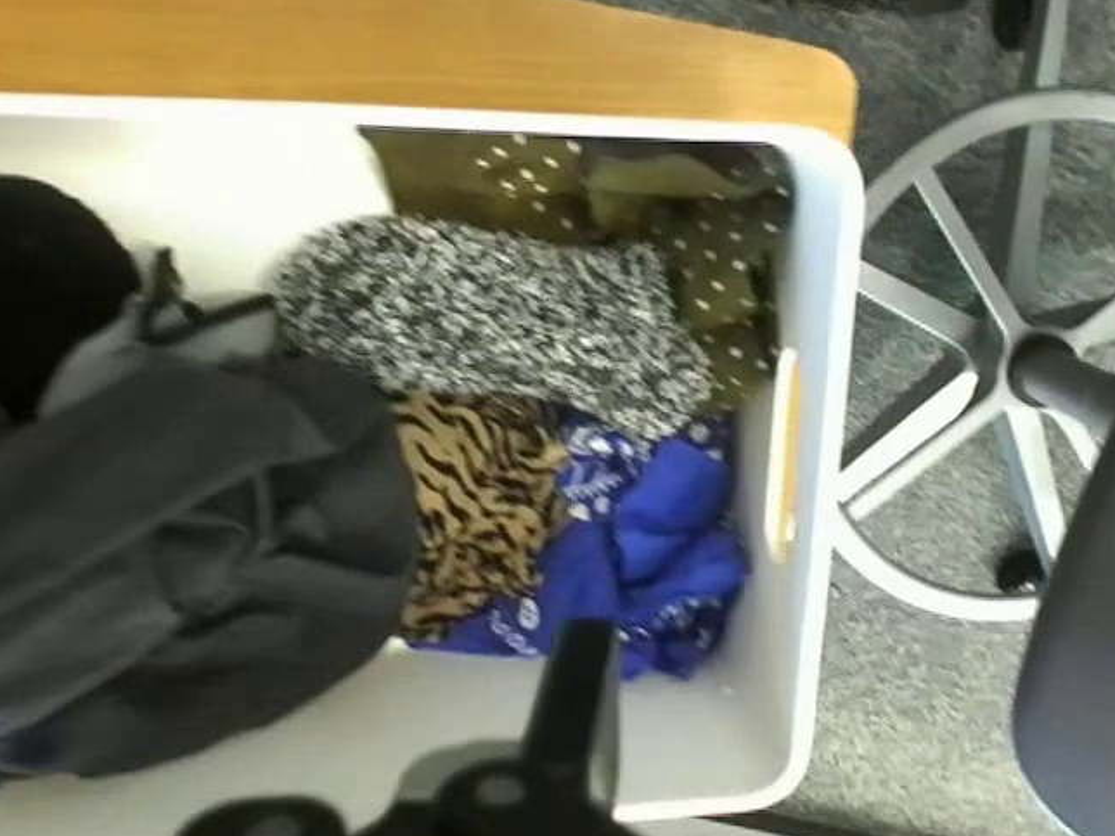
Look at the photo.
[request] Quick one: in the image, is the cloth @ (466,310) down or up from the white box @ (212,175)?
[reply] down
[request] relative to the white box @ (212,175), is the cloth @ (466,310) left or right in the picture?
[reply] right
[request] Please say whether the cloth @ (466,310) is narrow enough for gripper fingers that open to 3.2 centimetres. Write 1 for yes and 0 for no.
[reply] 0
